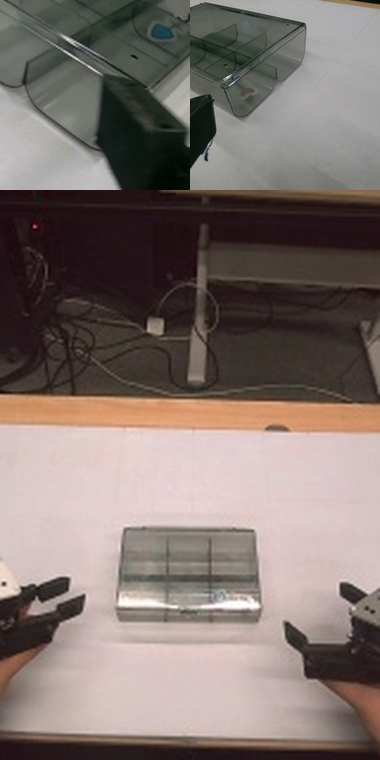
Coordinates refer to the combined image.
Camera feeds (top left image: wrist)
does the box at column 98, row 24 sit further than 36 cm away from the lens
no
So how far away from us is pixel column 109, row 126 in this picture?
around 10.5 cm
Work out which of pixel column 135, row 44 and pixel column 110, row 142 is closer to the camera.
pixel column 110, row 142
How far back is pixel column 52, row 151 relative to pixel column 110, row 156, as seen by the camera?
around 6.6 cm
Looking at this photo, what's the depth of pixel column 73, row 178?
around 16.3 cm
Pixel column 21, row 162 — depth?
around 16.0 cm
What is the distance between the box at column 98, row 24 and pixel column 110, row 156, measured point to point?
around 13.4 cm
